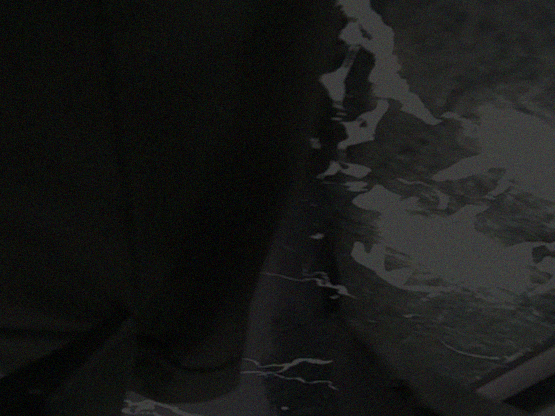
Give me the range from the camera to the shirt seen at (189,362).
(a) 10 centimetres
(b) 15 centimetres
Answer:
(b) 15 centimetres
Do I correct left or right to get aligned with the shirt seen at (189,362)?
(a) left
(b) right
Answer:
(a) left
